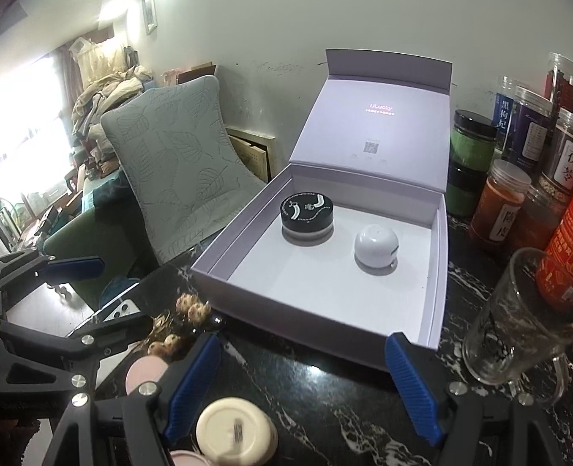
### please estimate depth for the cream round case near (236, 433)
Answer in cm.
12.9

### distance from camera to the spot at (421, 136) (cm)?
32.5

### How far is the cream round case near (236, 433) from the spot at (455, 214) (cm)?
40.3

### Given the spot at (296, 244) and the spot at (388, 450), return the one closer to the camera.
spot at (388, 450)

### what depth is the spot at (455, 214) at
Answer in cm.
34.5

### please estimate depth for the spot at (106, 199)
Answer in cm.
78.0

### From where the camera sits, does the spot at (241, 453) lie nearer than the spot at (260, 52)? Write 1 for yes and 0 for no.
1

